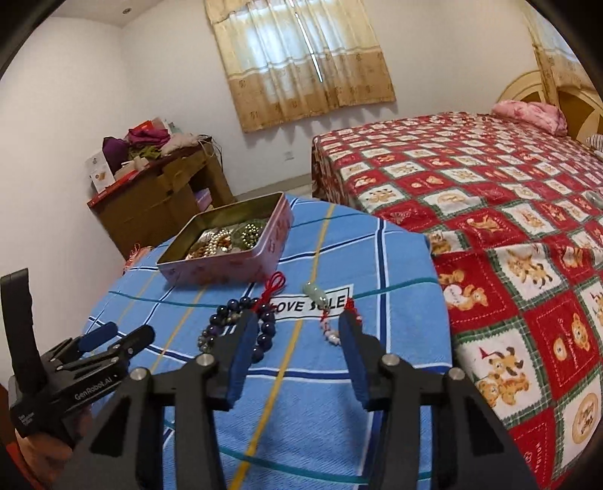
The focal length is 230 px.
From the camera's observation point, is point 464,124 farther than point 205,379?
Yes

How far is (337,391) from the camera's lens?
140 mm

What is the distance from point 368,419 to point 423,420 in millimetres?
37

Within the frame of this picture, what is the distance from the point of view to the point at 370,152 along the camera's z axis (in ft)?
1.996

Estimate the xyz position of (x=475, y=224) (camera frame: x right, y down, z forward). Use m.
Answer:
(0.234, -0.042, 0.228)

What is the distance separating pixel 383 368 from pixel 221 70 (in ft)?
7.813

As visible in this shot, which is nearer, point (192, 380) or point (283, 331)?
point (192, 380)

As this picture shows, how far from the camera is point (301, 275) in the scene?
10.37 inches

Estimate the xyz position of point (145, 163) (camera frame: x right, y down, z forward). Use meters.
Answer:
(-0.949, -0.601, 1.160)

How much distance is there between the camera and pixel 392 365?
71 mm

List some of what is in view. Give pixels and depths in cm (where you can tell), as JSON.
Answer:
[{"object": "pink rectangular tin box", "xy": [230, 245], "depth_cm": 34.2}, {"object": "brass coin", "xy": [234, 317]}, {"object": "blue checked cloth", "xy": [396, 264], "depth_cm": 20.2}]

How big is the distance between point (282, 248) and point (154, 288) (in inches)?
9.43

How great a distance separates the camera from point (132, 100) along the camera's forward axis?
138.9cm

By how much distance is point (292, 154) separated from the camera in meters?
2.087

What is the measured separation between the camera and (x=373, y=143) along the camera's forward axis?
71.7 cm

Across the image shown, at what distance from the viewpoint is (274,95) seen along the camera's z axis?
168.6 centimetres

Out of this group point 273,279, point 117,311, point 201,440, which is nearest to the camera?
point 201,440

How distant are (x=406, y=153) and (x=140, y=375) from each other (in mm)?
664
